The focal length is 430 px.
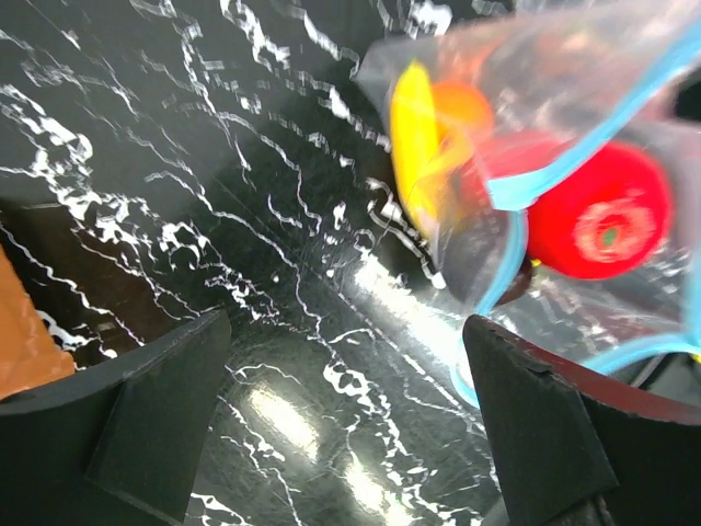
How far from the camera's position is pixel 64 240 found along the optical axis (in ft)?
1.224

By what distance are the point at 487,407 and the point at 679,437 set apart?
0.079 m

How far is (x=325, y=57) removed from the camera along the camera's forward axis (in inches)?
15.53

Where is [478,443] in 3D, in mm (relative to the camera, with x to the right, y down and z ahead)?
(116, 163, 392)

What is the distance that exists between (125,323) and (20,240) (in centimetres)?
11.7

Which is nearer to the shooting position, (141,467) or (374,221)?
(141,467)

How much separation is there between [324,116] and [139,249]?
0.205 m

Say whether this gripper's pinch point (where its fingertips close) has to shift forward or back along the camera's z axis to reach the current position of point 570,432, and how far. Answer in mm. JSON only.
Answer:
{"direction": "back", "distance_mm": 71}

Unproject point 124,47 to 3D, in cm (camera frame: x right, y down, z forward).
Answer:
(-20.6, -19.9, 38.2)

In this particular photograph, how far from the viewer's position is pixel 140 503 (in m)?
0.089

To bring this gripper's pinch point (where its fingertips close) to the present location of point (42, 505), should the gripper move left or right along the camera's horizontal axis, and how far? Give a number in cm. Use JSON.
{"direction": "left", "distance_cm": 4.6}

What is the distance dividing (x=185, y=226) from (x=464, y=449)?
1.067ft

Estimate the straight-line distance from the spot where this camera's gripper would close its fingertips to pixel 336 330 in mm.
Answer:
240

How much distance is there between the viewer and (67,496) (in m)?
0.069

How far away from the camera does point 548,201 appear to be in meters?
0.230

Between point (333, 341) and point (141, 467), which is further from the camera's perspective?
point (333, 341)

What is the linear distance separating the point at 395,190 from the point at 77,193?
28.5cm

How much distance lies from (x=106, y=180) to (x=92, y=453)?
368 millimetres

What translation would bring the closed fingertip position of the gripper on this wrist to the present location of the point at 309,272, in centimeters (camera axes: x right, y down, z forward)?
(-3.7, -1.4, 23.7)

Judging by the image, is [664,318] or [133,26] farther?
[664,318]

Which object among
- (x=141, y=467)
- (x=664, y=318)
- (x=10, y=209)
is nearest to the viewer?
(x=141, y=467)

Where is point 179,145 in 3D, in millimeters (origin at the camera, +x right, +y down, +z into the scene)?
(-156, -110, 383)

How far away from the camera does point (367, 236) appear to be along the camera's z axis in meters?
0.391

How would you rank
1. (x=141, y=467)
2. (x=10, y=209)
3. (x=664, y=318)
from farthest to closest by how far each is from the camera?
(x=664, y=318)
(x=10, y=209)
(x=141, y=467)

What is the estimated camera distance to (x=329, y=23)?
39.6 centimetres

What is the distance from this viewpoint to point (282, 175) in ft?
1.272

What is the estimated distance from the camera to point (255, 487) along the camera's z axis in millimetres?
377
